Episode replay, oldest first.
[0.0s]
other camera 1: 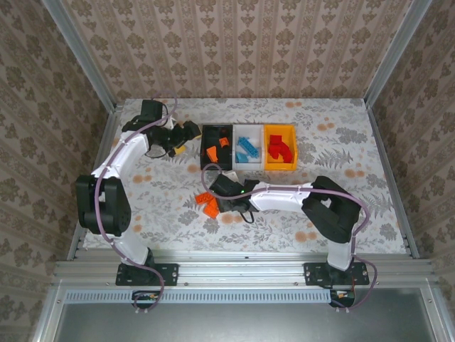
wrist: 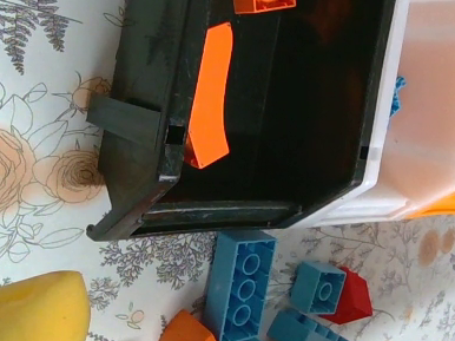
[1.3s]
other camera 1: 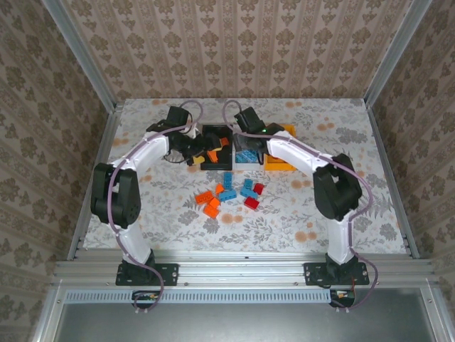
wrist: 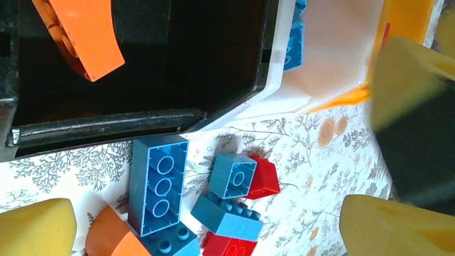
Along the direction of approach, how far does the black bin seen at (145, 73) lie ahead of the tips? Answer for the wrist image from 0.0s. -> 11.1 centimeters
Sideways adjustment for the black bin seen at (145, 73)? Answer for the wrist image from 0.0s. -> left: 5.5 centimeters
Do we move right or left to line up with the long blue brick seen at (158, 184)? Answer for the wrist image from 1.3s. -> left
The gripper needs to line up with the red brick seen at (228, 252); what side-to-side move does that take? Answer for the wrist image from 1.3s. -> right: 2.2 centimeters
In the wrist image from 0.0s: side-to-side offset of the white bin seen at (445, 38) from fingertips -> right: 12.4 centimeters
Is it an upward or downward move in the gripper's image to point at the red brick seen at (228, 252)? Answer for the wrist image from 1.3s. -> down
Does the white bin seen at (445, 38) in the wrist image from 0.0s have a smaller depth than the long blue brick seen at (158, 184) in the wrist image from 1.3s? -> nope
